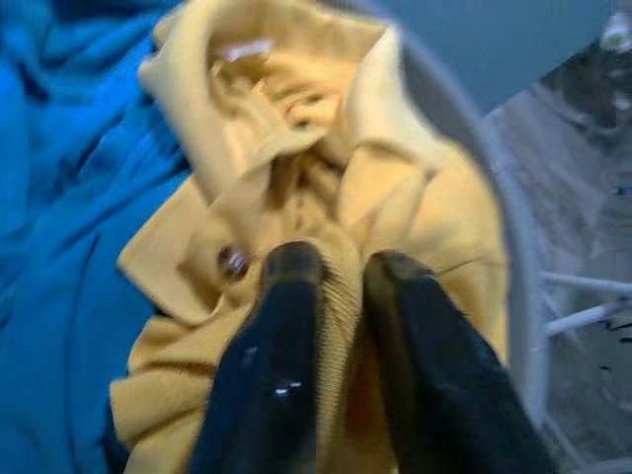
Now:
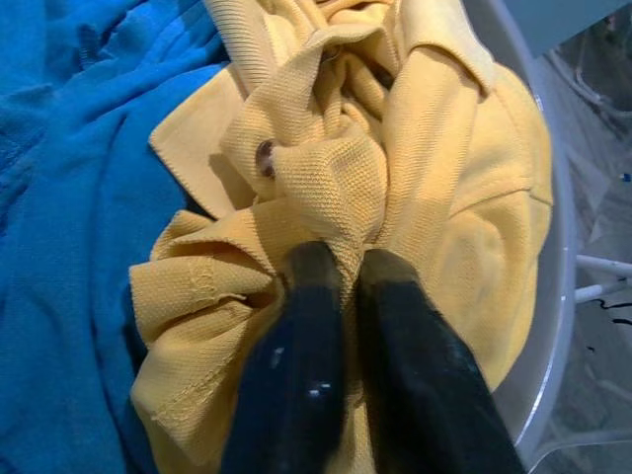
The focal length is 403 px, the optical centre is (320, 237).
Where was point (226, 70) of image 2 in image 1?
[189, 181]
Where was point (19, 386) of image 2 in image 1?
out of view
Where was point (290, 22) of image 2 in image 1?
[248, 125]
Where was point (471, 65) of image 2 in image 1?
[407, 158]
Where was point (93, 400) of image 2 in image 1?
out of view
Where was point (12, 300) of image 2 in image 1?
out of view
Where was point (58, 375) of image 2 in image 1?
out of view
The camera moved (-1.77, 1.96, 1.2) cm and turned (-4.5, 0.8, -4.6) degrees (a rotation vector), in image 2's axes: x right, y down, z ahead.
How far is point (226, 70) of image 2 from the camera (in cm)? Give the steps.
Same point in image 1: (189, 181)
Lens distortion: small
Corrected for the turn = (189, 181) rotated by (4.5, -0.8, 4.6) degrees = (187, 137)
Shift in y = 137 − 70 = 67 px
Pixels from centre = 137 − 237 = -100 px
Depth = (focal length × move down − pixels from centre × move ahead) ÷ shift = (403 × 1.96 − (-100) × 1.2) ÷ 67 = (789.88 − (-120)) ÷ 67 = 909.88 ÷ 67 = 13.6 cm
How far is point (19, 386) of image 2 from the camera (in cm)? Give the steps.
Same point in image 1: out of view, so can't triangulate
Depth by eye ≈ 10.6 cm
